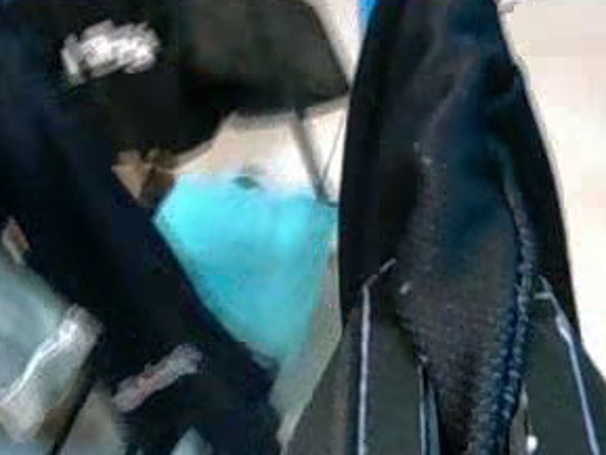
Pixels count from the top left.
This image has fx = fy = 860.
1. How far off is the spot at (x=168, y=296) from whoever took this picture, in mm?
644 millimeters
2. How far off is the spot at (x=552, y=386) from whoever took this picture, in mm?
74 millimeters
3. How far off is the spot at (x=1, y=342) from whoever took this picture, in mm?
476 millimeters
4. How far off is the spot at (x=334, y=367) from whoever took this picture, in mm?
83 millimeters
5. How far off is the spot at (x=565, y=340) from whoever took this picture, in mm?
78 millimeters
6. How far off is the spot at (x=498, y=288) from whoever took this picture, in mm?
79 millimeters
